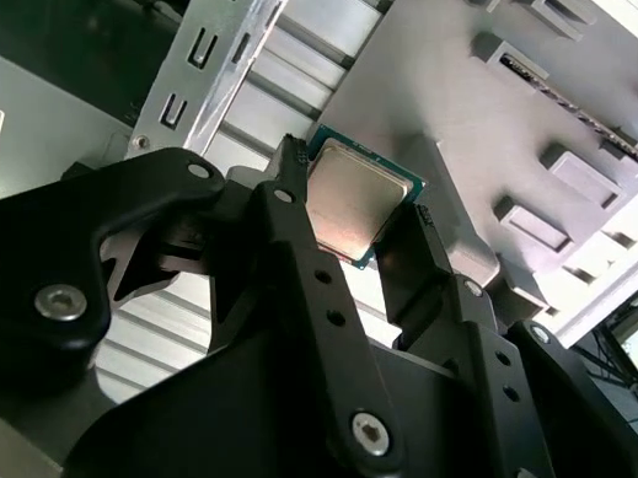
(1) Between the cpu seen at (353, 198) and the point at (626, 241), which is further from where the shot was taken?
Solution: Farther: the point at (626, 241)
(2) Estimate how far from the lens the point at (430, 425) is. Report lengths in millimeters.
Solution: Somewhere near 77mm.
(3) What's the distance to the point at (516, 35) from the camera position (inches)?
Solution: I'd say 11.3in.
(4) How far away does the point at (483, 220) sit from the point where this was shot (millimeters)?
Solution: I'd estimate 353mm.
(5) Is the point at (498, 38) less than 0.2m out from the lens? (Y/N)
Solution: N
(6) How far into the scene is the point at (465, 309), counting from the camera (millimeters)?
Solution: 110mm from the camera.
